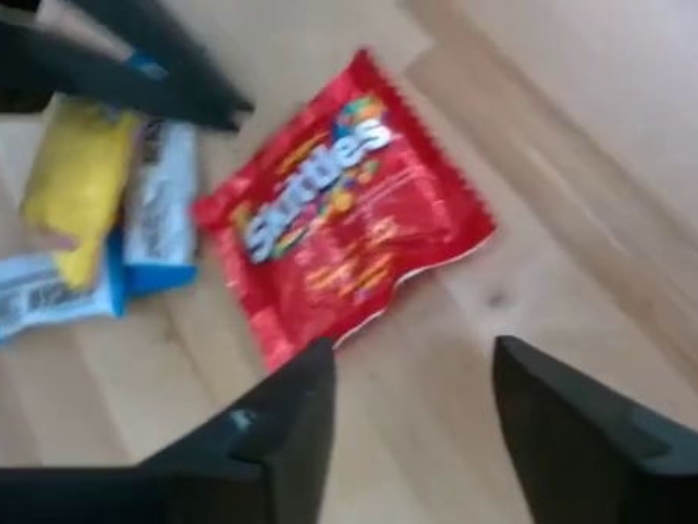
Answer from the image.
Sorting the yellow candy packet at column 77, row 187 and the red candy packet at column 343, row 212 by pixel x in ascending order, which comes first, the red candy packet at column 343, row 212 or the yellow candy packet at column 77, row 187? -> the yellow candy packet
If the robot visits the yellow candy packet at column 77, row 187 first and then the red candy packet at column 343, row 212, which way does it travel between them, right or left? -> right
